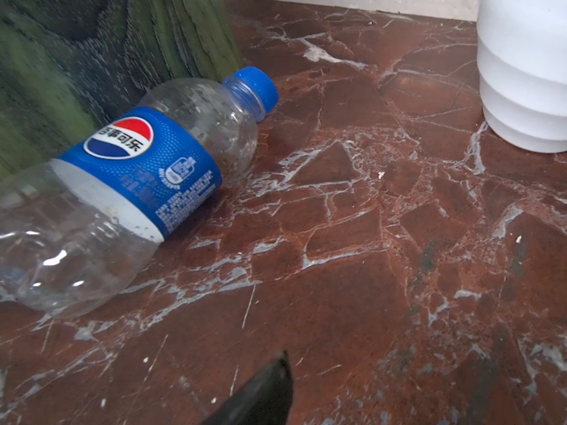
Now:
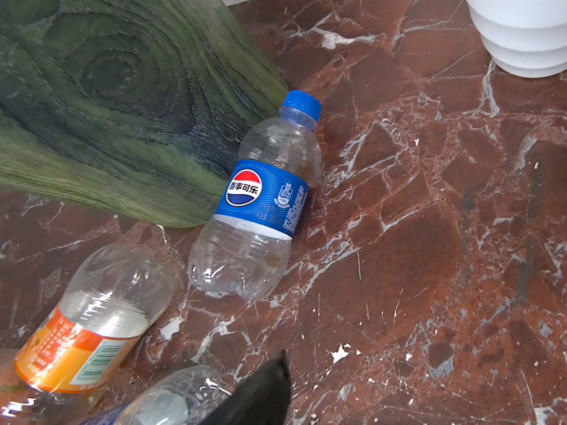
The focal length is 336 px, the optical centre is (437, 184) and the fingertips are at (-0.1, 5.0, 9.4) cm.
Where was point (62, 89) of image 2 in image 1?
out of view
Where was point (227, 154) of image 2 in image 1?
[124, 101]
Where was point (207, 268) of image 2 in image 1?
out of view
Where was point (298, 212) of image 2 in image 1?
[190, 205]
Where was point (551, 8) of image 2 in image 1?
out of view
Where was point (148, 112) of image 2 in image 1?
out of view
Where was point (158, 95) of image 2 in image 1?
out of view
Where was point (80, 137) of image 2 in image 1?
out of view
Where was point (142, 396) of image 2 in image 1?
out of view
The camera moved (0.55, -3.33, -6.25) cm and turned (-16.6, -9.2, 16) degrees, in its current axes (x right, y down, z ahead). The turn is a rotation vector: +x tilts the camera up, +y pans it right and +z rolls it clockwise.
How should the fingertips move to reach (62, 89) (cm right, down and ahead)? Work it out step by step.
In image 1: out of view, so can't triangulate
Depth ≈ 17.8 cm
Right of the camera ≈ -19.9 cm
Down from the camera ≈ -4.8 cm
Offset = (right, down, depth) - fingertips = (-19.9, -4.8, 17.8) - (-0.1, 5.0, 9.4) = (-19.8, -9.8, 8.4) cm
Would the fingertips close on that exact spot? no
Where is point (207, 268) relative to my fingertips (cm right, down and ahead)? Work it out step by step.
In image 1: out of view, so can't triangulate
Depth ≈ 22.3 cm
Right of the camera ≈ -15.3 cm
Down from the camera ≈ 5.2 cm
Offset = (right, down, depth) - fingertips = (-15.3, 5.2, 22.3) - (-0.1, 5.0, 9.4) = (-15.2, 0.2, 12.9) cm
Would the fingertips close on that exact spot? no
